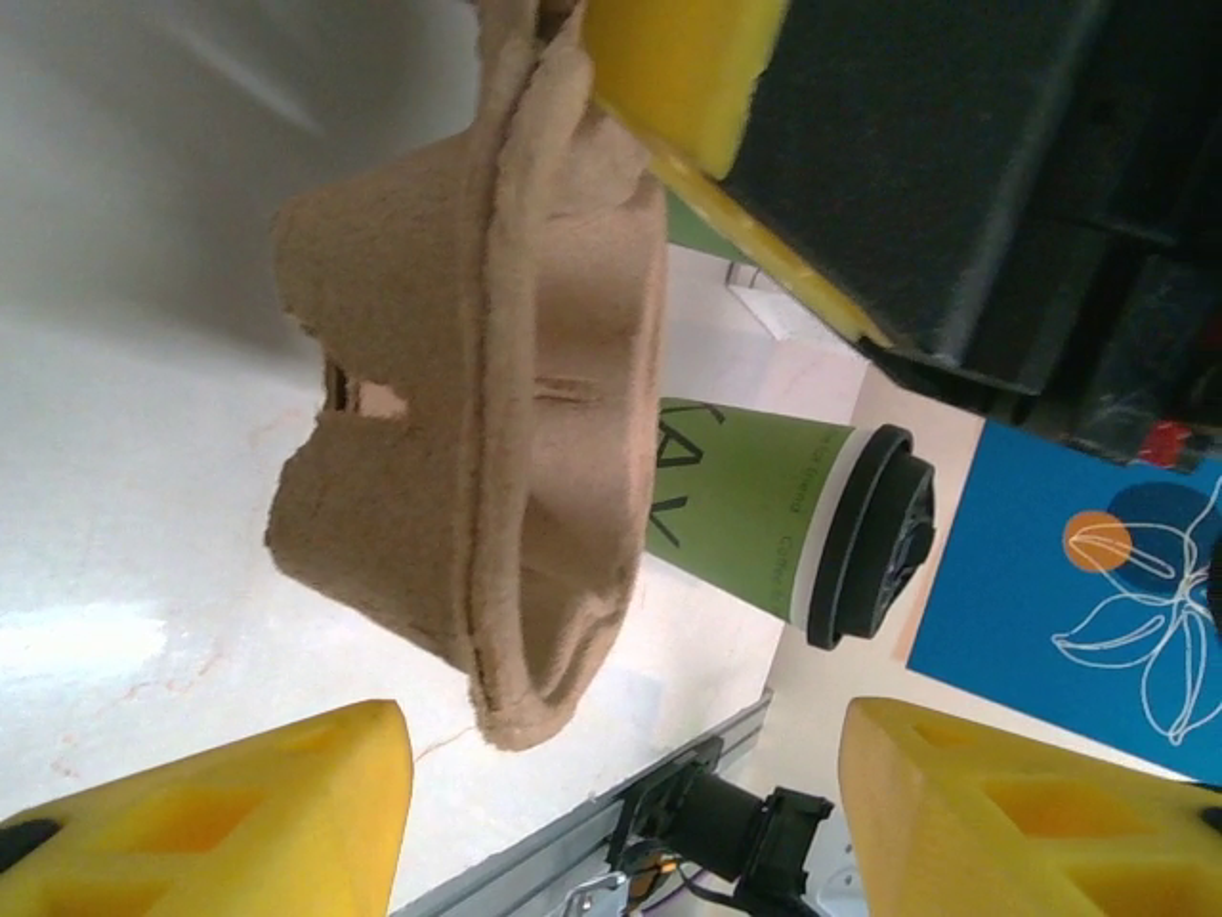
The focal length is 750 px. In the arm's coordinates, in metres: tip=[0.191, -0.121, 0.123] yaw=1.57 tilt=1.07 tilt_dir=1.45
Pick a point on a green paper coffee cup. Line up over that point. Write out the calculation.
Green paper coffee cup: pixel (804, 516)
Where the gripper would land: (109, 499)
Error right in the image ≈ 0.159 m
Error up in the image ≈ -0.075 m
Image right, in the arm's axes = (cos(yaw), sin(yaw)) = (cos(1.57), sin(1.57)) = (0.001, 1.000)
Image up, in the arm's axes = (-sin(yaw), cos(yaw)) = (-1.000, 0.001)
Move = error right · image right + error up · image up = 0.159 · (0.001, 1.000) + (-0.075) · (-1.000, 0.001) = (0.075, 0.159) m
Goal = tip + move = (0.191, -0.121) + (0.075, 0.159) = (0.266, 0.038) m
Length of the move = √(0.075² + 0.159²) = 0.176 m
Lined up before the move (within 0.02 m)? 0.176 ≥ 0.02, so no
